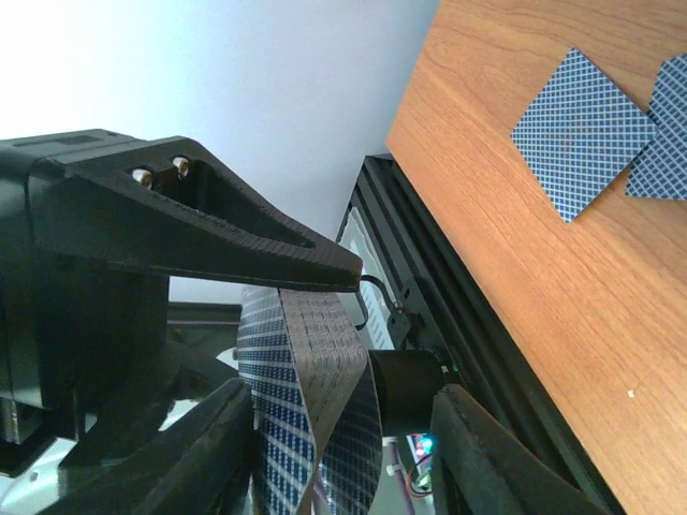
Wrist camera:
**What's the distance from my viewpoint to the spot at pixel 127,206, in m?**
approx. 0.096 m

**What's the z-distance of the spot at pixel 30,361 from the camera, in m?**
approx. 0.107 m

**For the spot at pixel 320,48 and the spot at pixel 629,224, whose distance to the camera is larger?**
the spot at pixel 320,48

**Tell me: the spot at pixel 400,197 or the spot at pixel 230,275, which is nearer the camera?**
the spot at pixel 230,275

